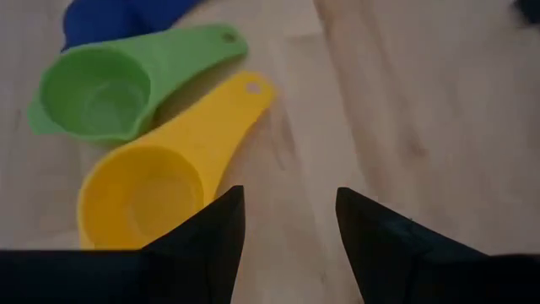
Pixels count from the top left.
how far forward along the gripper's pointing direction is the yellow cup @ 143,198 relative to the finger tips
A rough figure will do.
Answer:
About 34 mm along the axis.
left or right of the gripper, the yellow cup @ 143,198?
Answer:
The answer is left.
